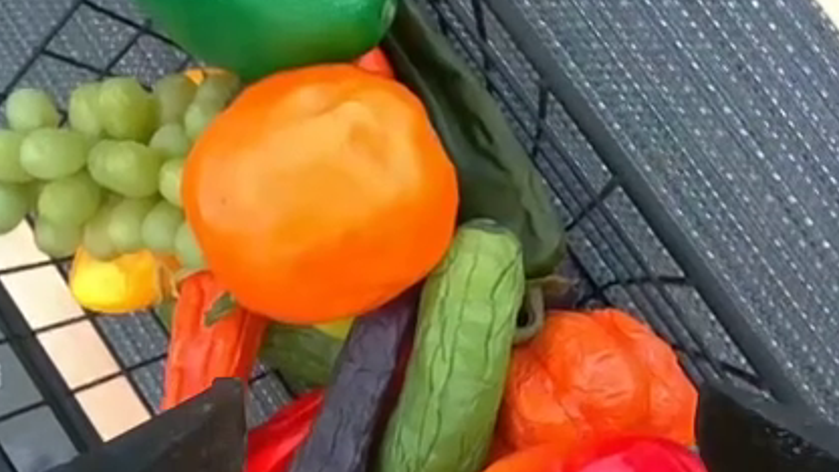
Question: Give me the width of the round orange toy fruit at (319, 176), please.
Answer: 6.8 centimetres

